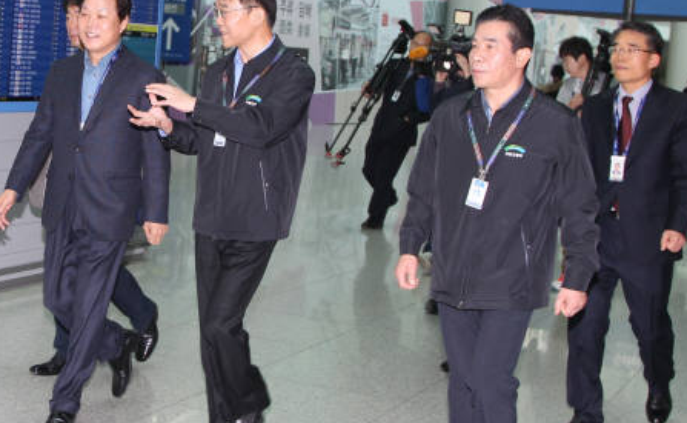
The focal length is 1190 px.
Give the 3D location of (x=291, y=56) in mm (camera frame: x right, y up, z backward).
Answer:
(-175, 519, -3988)

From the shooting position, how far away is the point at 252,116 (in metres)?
3.69

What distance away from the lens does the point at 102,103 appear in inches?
165

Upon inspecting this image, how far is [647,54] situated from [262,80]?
1.56 meters

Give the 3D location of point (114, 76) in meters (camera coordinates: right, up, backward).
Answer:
(-0.81, 0.48, -4.21)

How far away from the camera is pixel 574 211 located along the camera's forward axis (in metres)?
3.51

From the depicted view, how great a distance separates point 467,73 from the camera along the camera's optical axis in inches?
273

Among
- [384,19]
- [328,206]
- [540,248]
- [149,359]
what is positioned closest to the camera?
[540,248]

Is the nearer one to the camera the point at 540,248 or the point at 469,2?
the point at 540,248

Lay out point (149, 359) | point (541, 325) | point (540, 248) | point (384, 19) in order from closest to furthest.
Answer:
point (540, 248)
point (149, 359)
point (541, 325)
point (384, 19)

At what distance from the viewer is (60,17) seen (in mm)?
6658

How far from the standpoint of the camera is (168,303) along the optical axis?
6.60m

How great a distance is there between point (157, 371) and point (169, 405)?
1.67 ft

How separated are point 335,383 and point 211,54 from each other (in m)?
12.8

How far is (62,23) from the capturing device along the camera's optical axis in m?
6.69

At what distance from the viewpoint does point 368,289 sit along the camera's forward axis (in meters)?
7.56

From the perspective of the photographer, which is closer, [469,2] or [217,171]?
[217,171]

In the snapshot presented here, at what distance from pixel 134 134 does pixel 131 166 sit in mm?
116

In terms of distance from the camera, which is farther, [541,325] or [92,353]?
[541,325]

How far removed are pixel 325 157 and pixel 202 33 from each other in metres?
2.89

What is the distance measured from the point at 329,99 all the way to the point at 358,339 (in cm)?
1563

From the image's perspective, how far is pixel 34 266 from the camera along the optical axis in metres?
6.81

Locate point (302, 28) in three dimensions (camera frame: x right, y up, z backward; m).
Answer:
(-0.71, 3.11, -20.31)
